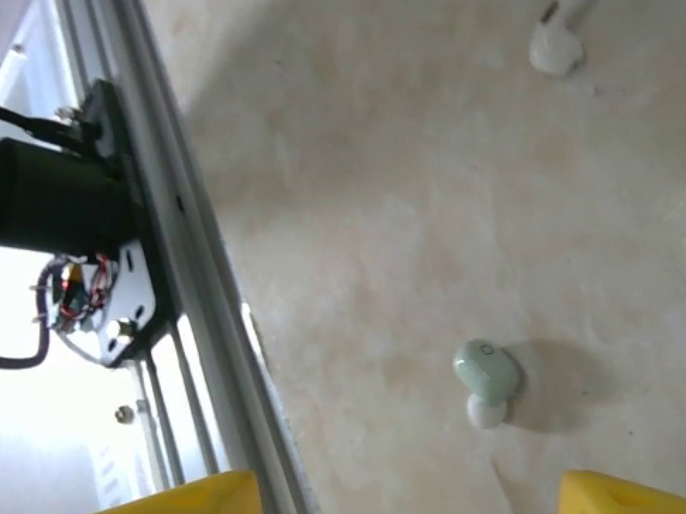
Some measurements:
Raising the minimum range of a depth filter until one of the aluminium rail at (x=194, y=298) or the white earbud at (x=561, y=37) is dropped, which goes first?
The white earbud
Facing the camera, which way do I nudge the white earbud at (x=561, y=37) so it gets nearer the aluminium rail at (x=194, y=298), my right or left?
Right
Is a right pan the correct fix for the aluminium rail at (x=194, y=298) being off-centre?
No
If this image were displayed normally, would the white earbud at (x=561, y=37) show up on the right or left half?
Right
